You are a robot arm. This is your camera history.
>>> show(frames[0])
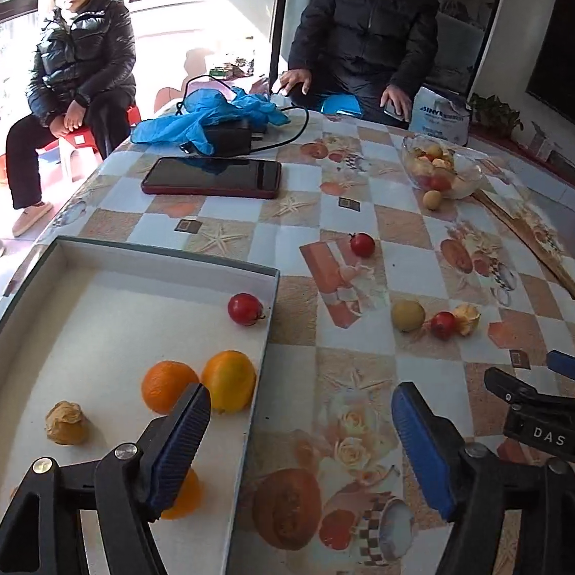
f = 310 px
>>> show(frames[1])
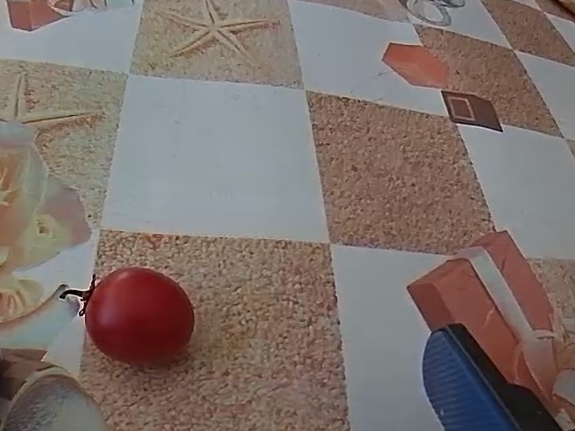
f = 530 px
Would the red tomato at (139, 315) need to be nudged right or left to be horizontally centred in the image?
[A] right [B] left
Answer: A
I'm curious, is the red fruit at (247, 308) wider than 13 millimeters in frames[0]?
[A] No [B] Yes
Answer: B
